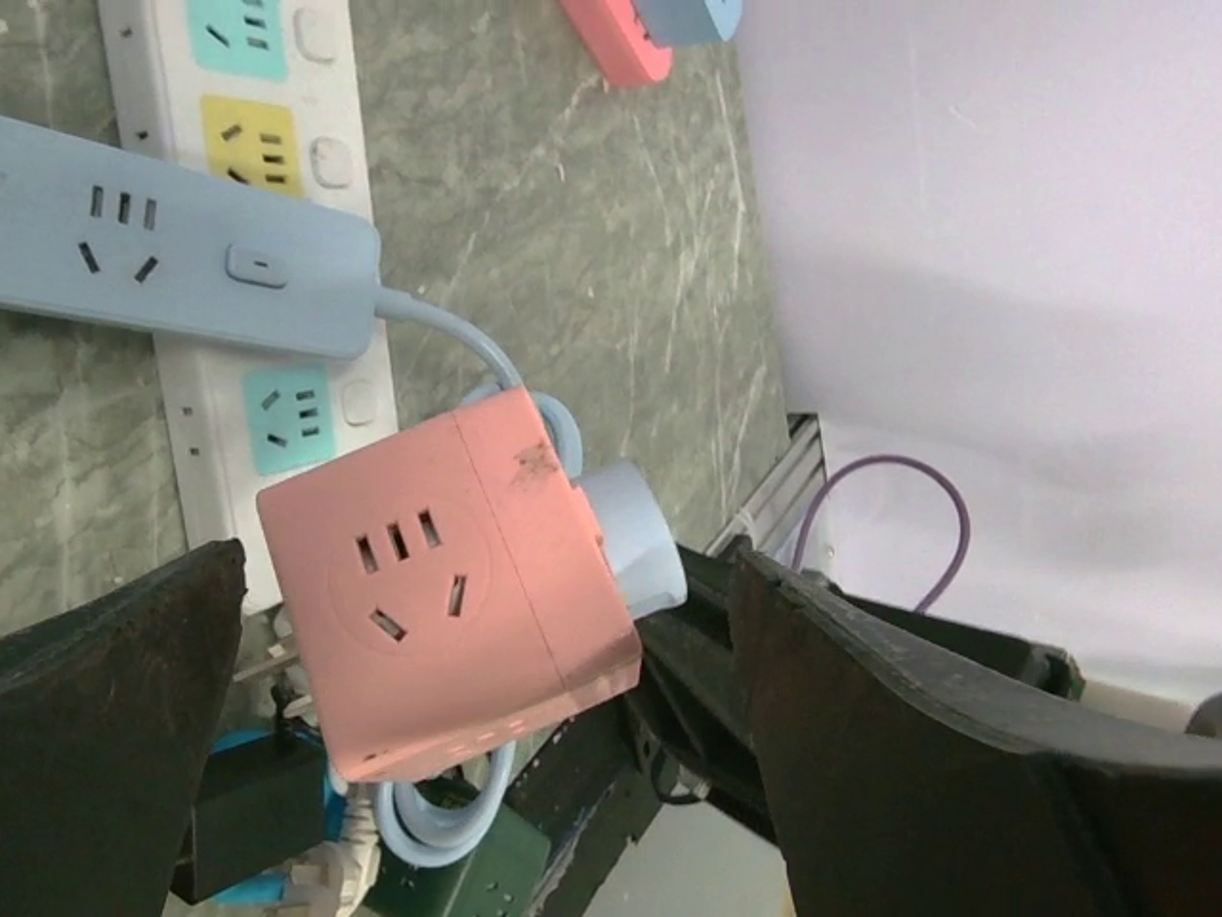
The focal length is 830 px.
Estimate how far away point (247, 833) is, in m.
0.253
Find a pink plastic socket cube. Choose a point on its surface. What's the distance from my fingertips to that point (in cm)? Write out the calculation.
Where the fingertips would meet: at (485, 560), depth ≈ 14.9 cm
Pink plastic socket cube: at (468, 640), depth ≈ 14.8 cm
Forward = object depth − fingertip depth = 14.8 − 14.9 = -0.1 cm
Right of the fingertips ≈ -0.3 cm
Down from the fingertips ≈ 1.4 cm
Total distance = √(forward² + right² + down²) = √((-0.1)² + (-0.3)² + 1.4²) = 1.4 cm
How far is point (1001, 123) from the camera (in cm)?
57.6
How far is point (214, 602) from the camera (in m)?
0.133
